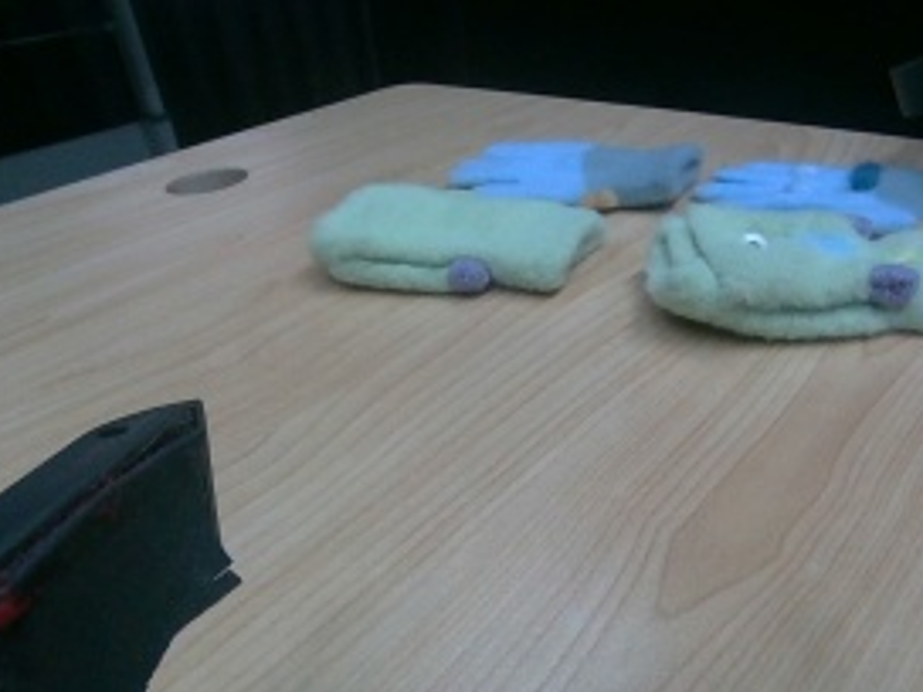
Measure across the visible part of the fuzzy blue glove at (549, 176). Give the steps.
Actual size ≈ 12.5 cm
Opposite edges: (453, 176), (693, 176)
Apparent size = 693 - 453 = 240 px
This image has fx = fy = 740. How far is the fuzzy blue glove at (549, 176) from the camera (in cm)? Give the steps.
Distance from the camera = focal length · actual size / apparent size = 740 · 12.5 / 240 = 38.5 cm
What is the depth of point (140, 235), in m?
0.385
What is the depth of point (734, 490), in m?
0.191
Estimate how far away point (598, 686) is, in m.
0.147
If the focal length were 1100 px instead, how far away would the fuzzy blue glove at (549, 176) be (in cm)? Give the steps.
Distance from the camera = focal length · actual size / apparent size = 1100 · 12.5 / 240 = 57.3 cm
